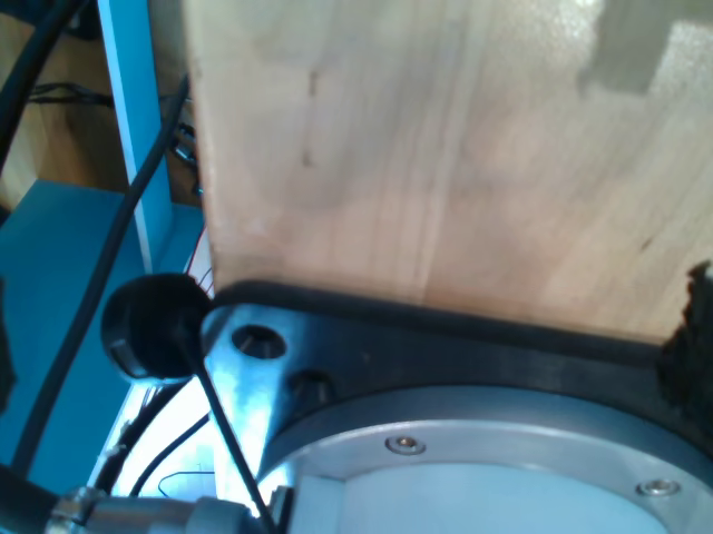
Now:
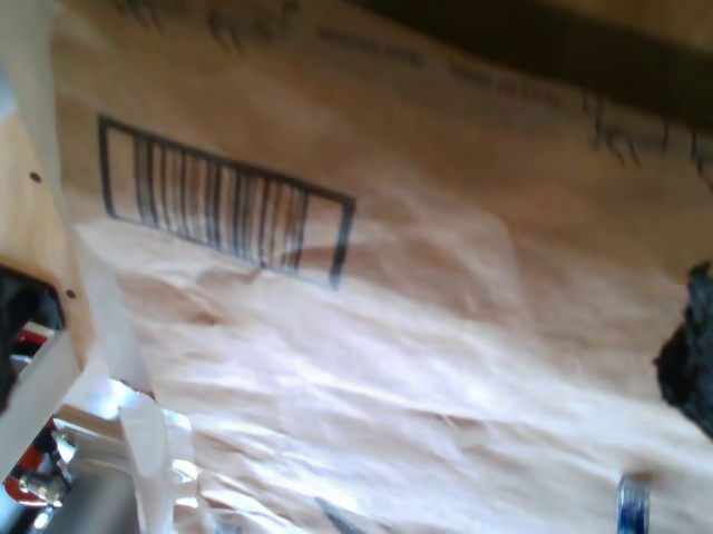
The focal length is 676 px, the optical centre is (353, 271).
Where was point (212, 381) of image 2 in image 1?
out of view
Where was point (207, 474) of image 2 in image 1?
out of view
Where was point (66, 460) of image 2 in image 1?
out of view
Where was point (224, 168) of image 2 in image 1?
out of view
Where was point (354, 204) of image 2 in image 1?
out of view
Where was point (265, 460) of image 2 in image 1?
out of view
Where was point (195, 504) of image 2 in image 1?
out of view
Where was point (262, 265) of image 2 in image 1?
out of view
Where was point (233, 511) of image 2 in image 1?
out of view
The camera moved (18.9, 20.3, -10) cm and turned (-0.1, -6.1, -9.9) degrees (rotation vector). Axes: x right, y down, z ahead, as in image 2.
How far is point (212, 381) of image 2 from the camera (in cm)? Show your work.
In image 1: out of view, so can't triangulate
Estimated depth: about 32.0 cm
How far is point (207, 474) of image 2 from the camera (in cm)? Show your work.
In image 1: out of view, so can't triangulate
Estimated depth: about 41.6 cm
